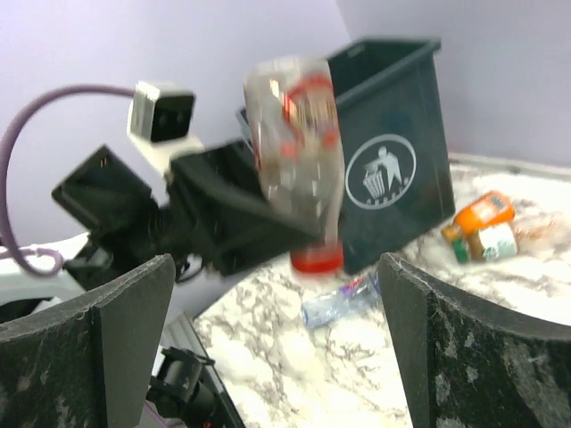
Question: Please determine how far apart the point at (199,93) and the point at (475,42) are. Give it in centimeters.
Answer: roughly 55.2 cm

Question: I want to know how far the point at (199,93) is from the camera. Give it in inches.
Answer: roughly 29.0 in

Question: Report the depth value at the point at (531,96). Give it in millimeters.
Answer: roughly 636 mm

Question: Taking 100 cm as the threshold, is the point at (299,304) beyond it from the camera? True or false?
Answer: false

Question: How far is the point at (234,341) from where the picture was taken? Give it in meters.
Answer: roughly 0.716 m

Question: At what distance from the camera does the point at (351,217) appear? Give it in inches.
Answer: roughly 24.2 in

